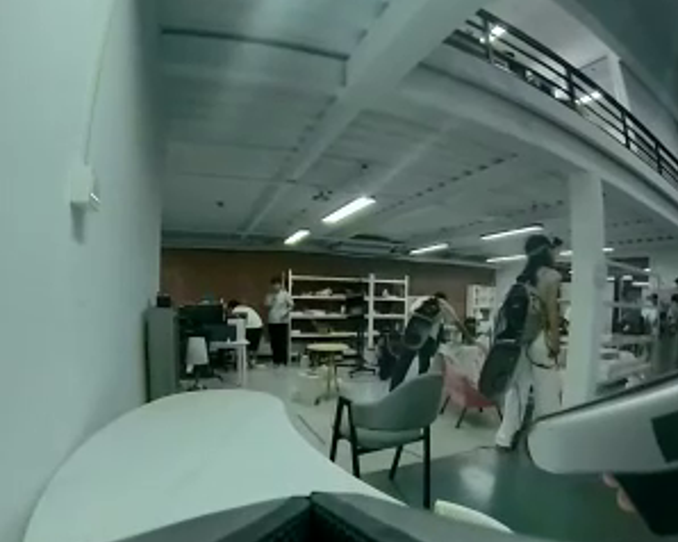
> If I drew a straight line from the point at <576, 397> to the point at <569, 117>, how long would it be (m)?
About 2.63 m.
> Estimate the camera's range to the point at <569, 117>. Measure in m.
About 2.80 m.
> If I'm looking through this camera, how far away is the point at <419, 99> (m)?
About 2.18 m.
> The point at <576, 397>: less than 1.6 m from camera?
No.
